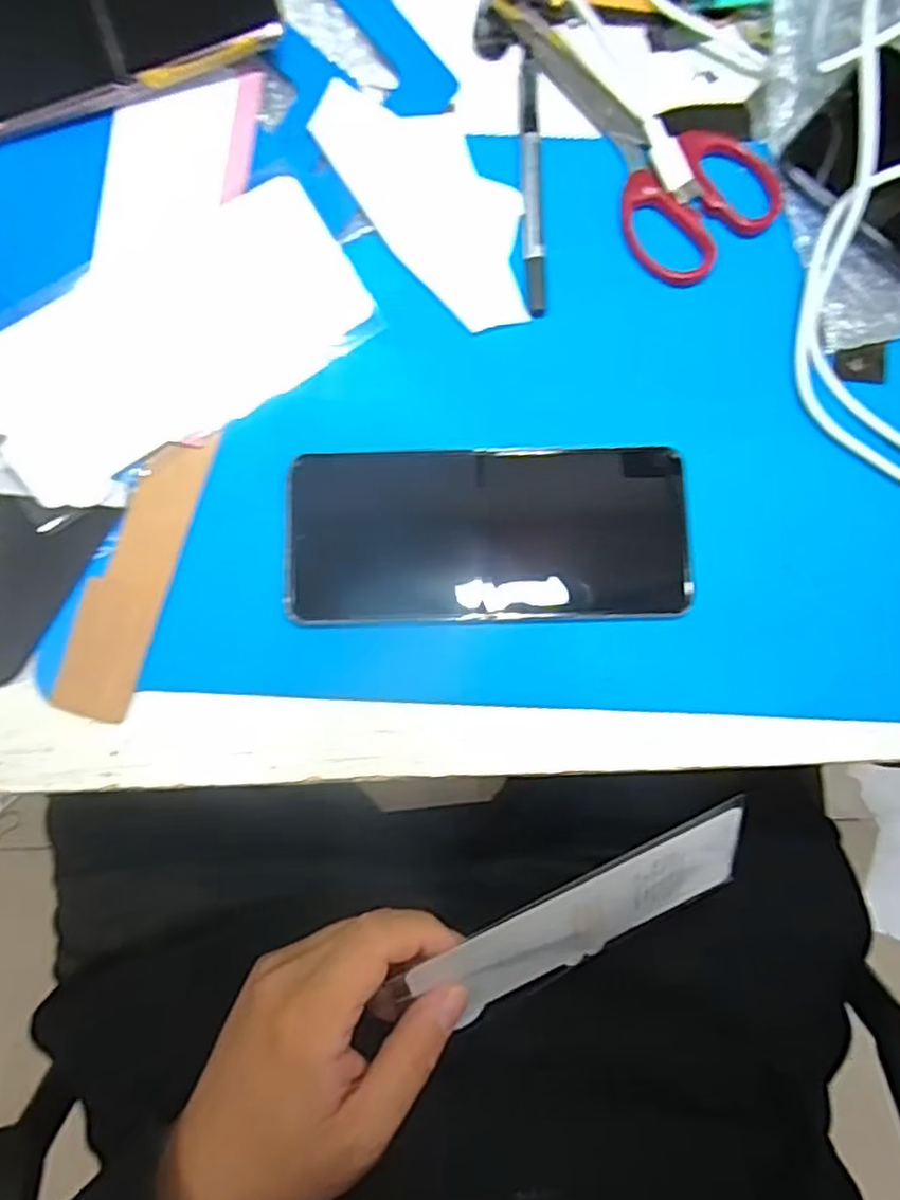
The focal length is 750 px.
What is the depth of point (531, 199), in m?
0.324
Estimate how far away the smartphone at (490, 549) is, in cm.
31.0
